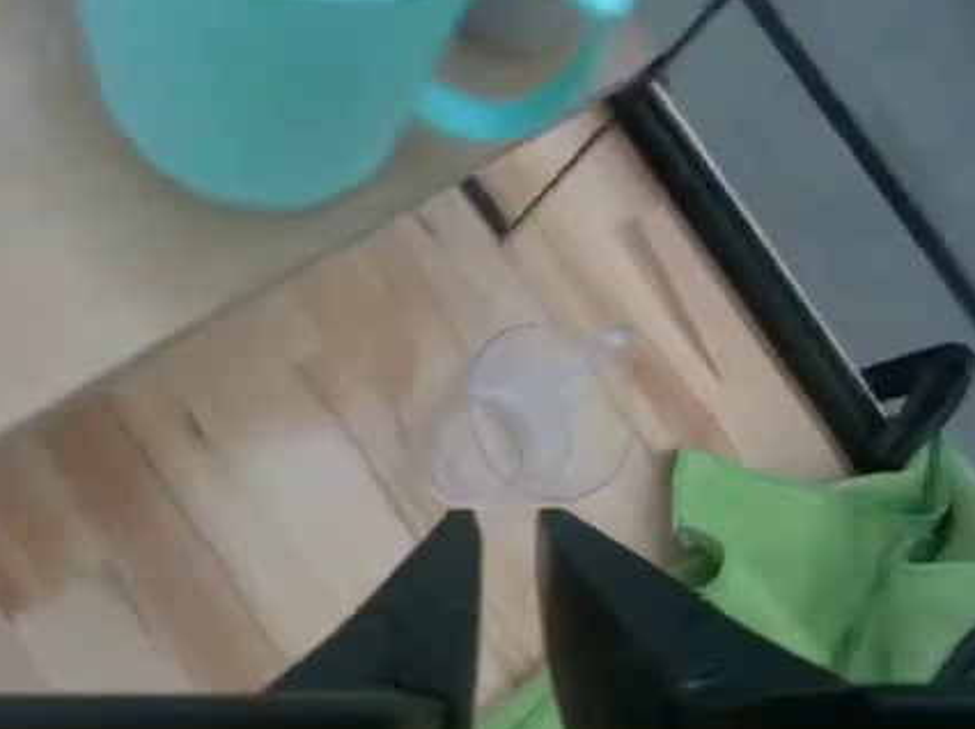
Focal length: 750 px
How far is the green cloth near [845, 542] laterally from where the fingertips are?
0.208 m right.
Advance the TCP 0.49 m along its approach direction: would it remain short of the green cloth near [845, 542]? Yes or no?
No.
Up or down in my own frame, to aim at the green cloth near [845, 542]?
Down.
